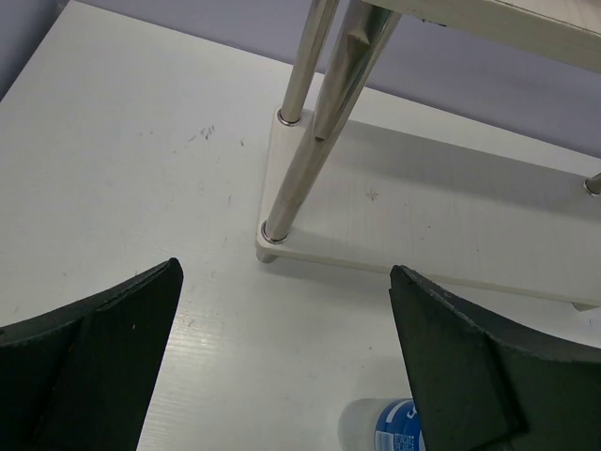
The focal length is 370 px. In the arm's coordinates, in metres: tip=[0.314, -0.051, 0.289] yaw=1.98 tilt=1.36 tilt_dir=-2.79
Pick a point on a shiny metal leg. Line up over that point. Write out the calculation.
Shiny metal leg: pixel (368, 25)
Going straight down, the gripper lands at: (227, 359)
Gap right in the picture ≈ 0.026 m
Gap up in the picture ≈ 0.105 m
Picture right, in the arm's axes = (cos(yaw), sin(yaw)) = (cos(1.98), sin(1.98)) = (-0.398, 0.917)
Picture up, in the arm's axes = (-sin(yaw), cos(yaw)) = (-0.917, -0.398)
Move = gap right * picture right + gap up * picture up = 0.026 * (-0.398, 0.917) + 0.105 * (-0.917, -0.398) = (-0.107, -0.018) m
New position = tip + move = (0.314, -0.051) + (-0.107, -0.018) = (0.207, -0.069) m
Length of the move = sqrt((-0.107)^2 + (-0.018)^2) = 0.109 m
Lined up to begin with (within 0.02 m)? 0.109 >= 0.02, so no
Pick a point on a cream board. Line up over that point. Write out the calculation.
Cream board: pixel (481, 218)
Going straight down, the gripper lands at: (227, 359)
Gap right in the picture ≈ 0.296 m
Gap up in the picture ≈ 0.174 m
Picture right, in the arm's axes = (cos(yaw), sin(yaw)) = (cos(1.98), sin(1.98)) = (-0.398, 0.917)
Picture up, in the arm's axes = (-sin(yaw), cos(yaw)) = (-0.917, -0.398)
Move = gap right * picture right + gap up * picture up = 0.296 * (-0.398, 0.917) + 0.174 * (-0.917, -0.398) = (-0.277, 0.202) m
New position = tip + move = (0.314, -0.051) + (-0.277, 0.202) = (0.037, 0.151) m
Length of the move = sqrt((-0.277)^2 + 0.202^2) = 0.343 m
Lined up to begin with (within 0.02 m)? 0.343 >= 0.02, so no
